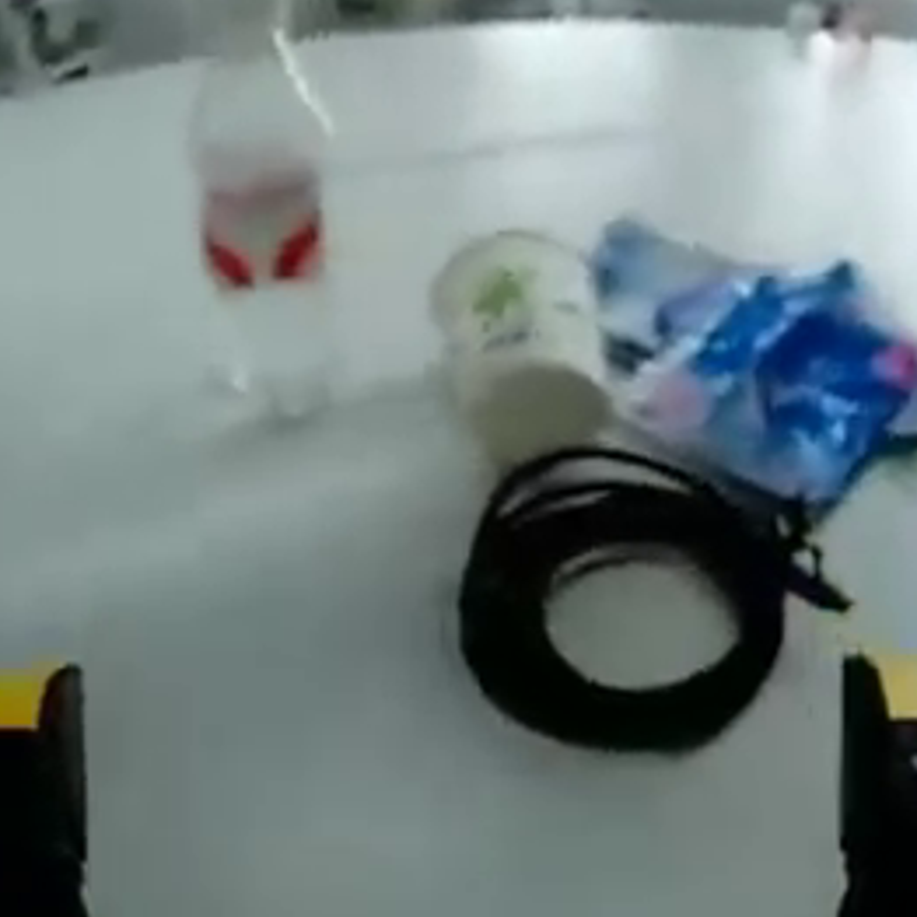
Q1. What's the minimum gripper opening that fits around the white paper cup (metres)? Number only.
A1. 0.057

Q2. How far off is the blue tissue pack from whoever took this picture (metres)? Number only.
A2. 0.294

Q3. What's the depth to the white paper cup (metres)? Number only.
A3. 0.282

